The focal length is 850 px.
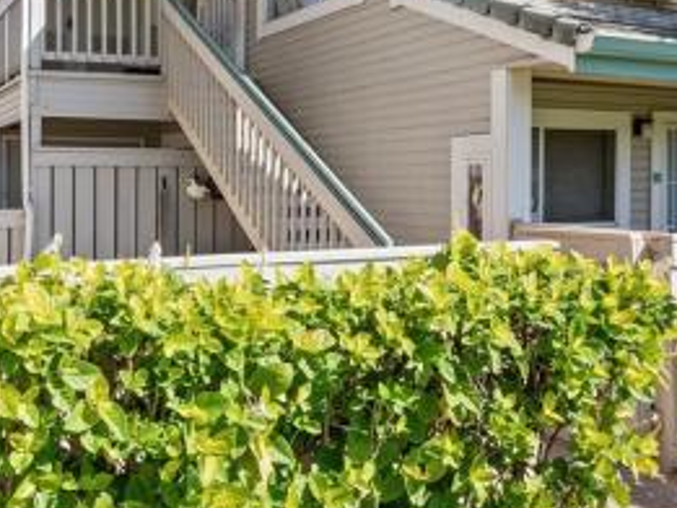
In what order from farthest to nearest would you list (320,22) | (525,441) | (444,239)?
(320,22) → (444,239) → (525,441)

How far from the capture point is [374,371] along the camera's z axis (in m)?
3.02

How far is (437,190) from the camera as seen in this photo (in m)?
7.18

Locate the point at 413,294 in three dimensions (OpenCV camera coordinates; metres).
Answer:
(0.25, 0.14, 3.12)

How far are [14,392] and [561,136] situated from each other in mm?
6882

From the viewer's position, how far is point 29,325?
2.31 metres

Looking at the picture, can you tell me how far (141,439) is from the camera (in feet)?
7.99

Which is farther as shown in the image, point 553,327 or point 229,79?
point 229,79

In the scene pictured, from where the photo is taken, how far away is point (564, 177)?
27.4 feet

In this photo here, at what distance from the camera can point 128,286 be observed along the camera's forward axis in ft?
8.70

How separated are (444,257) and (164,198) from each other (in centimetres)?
612

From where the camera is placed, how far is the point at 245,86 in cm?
752

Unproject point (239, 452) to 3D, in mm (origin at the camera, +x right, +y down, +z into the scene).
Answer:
(-307, 589, 2591)

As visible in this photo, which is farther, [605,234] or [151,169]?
[151,169]

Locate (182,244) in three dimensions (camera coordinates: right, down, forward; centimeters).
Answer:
(-170, -10, 904)

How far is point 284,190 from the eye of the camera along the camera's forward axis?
7.04 meters

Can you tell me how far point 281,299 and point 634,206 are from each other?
667 cm

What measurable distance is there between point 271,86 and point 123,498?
292 inches

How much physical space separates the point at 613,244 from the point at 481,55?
2181 millimetres

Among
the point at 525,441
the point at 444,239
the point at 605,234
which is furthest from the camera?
the point at 444,239

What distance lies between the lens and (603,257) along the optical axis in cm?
518

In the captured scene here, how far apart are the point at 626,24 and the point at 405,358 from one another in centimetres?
494

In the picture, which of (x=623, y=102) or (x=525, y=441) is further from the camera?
(x=623, y=102)
